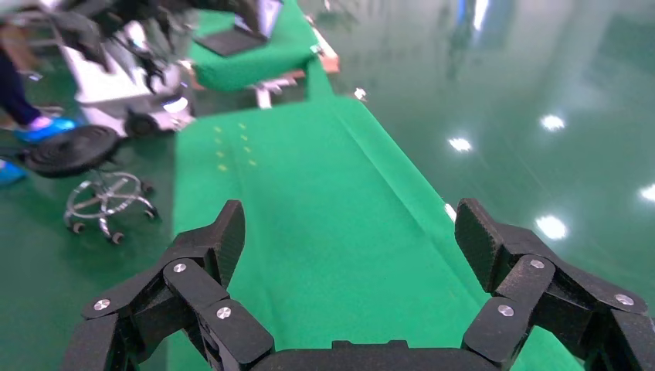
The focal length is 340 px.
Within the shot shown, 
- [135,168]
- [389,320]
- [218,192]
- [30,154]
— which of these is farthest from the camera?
[135,168]

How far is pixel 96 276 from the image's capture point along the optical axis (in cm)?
121.1

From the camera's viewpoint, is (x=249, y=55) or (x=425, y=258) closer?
(x=425, y=258)

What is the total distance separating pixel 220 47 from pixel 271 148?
774 mm

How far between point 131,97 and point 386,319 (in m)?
1.752

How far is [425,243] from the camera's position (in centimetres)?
63.2

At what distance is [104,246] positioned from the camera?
1.301m

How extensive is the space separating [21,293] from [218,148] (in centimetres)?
96.7

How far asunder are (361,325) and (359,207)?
251 millimetres

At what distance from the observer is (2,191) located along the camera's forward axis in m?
1.573

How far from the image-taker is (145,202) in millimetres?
1400

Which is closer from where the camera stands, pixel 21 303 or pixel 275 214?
pixel 275 214

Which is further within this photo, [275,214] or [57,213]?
[57,213]

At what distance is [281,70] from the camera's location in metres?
1.422

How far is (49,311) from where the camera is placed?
1122mm

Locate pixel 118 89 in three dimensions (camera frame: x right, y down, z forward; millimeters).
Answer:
(-1059, -502, 1676)

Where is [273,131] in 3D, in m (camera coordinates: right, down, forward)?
(-0.156, -0.160, 0.929)

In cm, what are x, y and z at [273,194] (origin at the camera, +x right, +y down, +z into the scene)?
(-12.5, 1.1, 74.4)

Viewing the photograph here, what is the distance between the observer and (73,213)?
1281 mm

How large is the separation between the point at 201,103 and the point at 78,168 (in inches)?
44.57

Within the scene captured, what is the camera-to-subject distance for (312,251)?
631mm

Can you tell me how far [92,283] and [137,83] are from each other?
1.019 m

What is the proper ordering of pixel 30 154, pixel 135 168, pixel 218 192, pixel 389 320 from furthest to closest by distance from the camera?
pixel 135 168 > pixel 30 154 > pixel 218 192 > pixel 389 320
